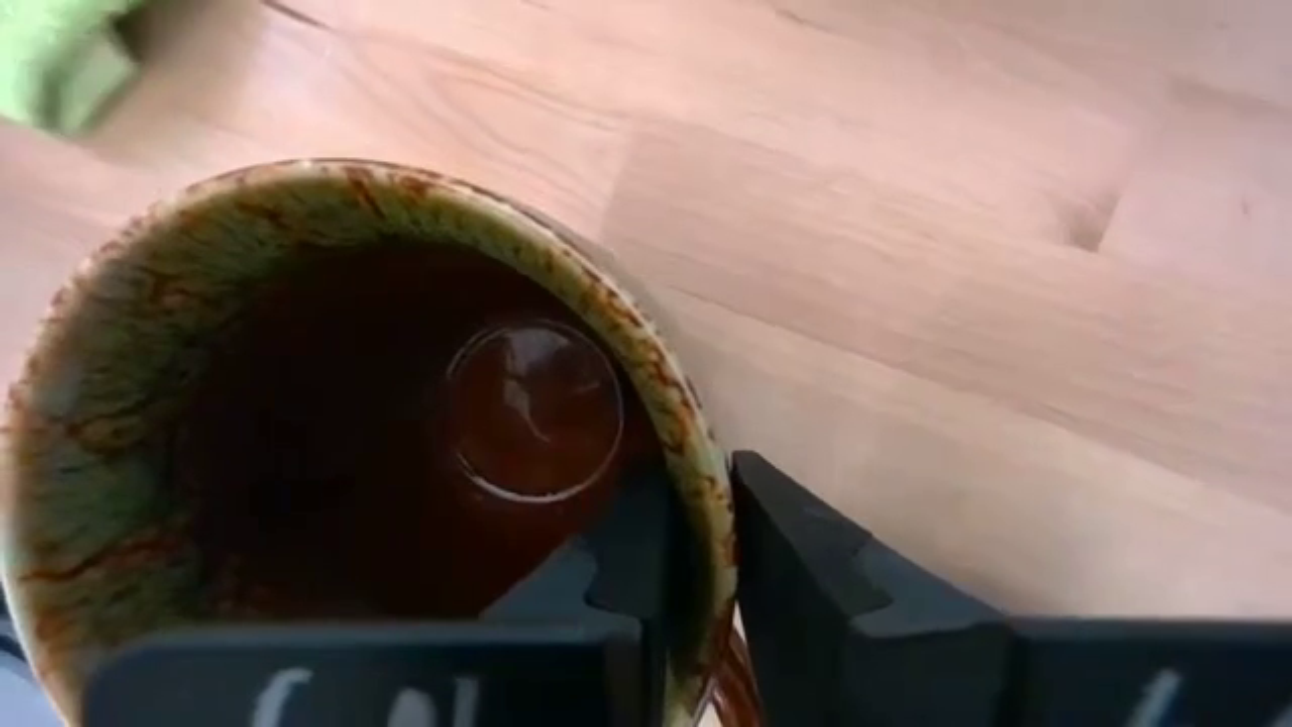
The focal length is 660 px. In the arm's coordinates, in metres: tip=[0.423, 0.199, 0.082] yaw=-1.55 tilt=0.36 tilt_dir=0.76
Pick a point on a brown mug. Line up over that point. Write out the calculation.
Brown mug: pixel (263, 309)
Going straight down, the gripper lands at: (753, 398)
Error right in the picture ≈ -0.074 m
Error up in the picture ≈ 0.027 m
Picture right, in the arm's axes = (cos(yaw), sin(yaw)) = (cos(-1.55), sin(-1.55)) = (0.021, -1.000)
Picture up, in the arm's axes = (-sin(yaw), cos(yaw)) = (1.000, 0.021)
Move = error right × picture right + error up × picture up = -0.074 × (0.021, -1.000) + 0.027 × (1.000, 0.021) = (0.025, 0.075) m
New position = tip + move = (0.423, 0.199) + (0.025, 0.075) = (0.448, 0.274) m
Length of the move = √(0.025² + 0.075²) = 0.079 m
Lined up before moving (within 0.02 m)? 0.079 ≥ 0.02, so no
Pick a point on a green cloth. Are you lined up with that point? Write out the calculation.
Green cloth: pixel (65, 59)
Going straight down, the gripper lands at: (753, 398)
Error right in the picture ≈ -0.208 m
Error up in the picture ≈ 0.100 m
Picture right, in the arm's axes = (cos(yaw), sin(yaw)) = (cos(-1.55), sin(-1.55)) = (0.021, -1.000)
Picture up, in the arm's axes = (-sin(yaw), cos(yaw)) = (1.000, 0.021)
Move = error right × picture right + error up × picture up = -0.208 × (0.021, -1.000) + 0.100 × (1.000, 0.021) = (0.096, 0.210) m
New position = tip + move = (0.423, 0.199) + (0.096, 0.210) = (0.519, 0.409) m
Length of the move = √(0.096² + 0.210²) = 0.231 m
Lined up (within 0.02 m)? 0.231 ≥ 0.02, so no
